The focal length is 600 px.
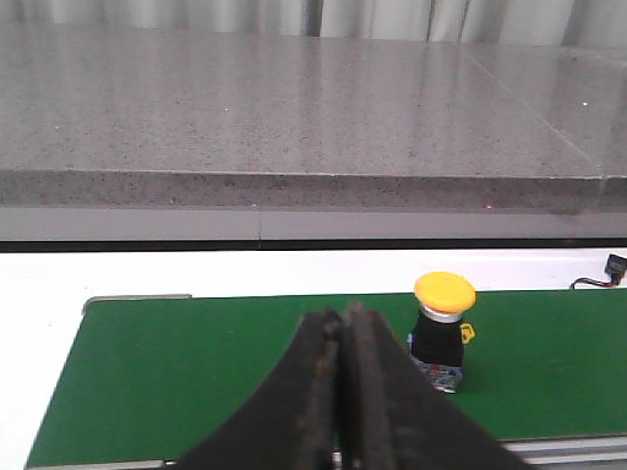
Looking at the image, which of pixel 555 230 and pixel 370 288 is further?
pixel 555 230

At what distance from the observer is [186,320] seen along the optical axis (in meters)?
0.454

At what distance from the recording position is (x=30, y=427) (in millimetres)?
449

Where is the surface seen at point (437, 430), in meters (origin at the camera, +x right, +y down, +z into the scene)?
(0.015, 0.024, 0.075)

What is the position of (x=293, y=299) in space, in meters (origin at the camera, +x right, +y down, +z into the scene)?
(-0.016, 0.051, 0.478)

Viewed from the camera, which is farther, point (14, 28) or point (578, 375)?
point (14, 28)

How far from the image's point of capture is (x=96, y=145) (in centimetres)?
65.1

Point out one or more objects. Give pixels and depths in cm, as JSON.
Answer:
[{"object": "ledge", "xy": [267, 118], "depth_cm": 75.3}]

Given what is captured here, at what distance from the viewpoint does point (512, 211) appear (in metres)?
0.657

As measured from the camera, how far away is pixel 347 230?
0.669 meters

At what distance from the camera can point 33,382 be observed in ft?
1.594

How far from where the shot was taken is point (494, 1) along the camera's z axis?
1187 mm

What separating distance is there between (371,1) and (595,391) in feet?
3.113

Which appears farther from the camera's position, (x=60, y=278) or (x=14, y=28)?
(x=14, y=28)

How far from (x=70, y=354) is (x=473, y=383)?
272 mm

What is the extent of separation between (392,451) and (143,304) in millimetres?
420

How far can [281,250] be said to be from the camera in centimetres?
67.3

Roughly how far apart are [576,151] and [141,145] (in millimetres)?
500
